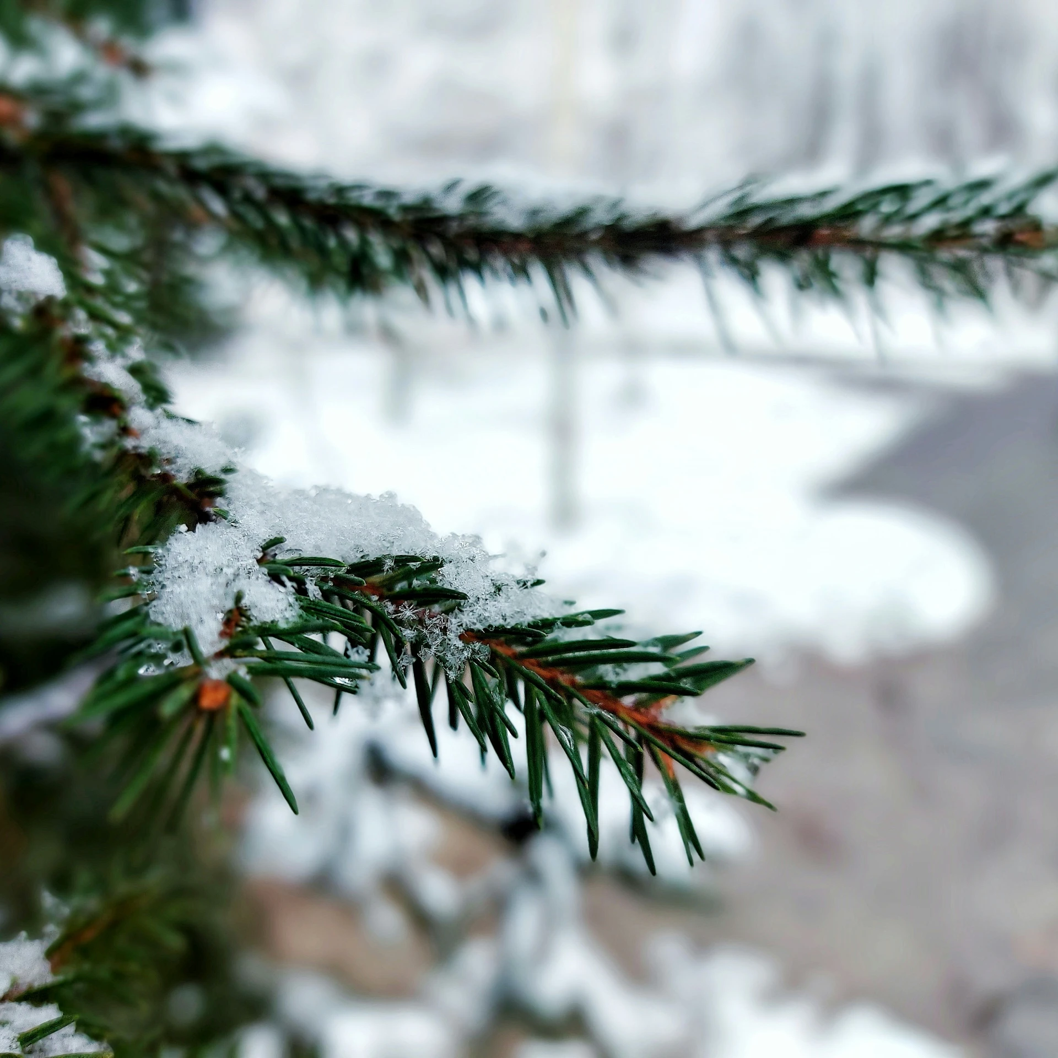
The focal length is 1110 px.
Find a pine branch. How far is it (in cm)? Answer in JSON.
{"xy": [406, 630], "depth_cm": 14.6}
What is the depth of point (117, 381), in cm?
18.3
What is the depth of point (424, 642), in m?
0.14
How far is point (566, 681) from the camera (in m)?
0.15
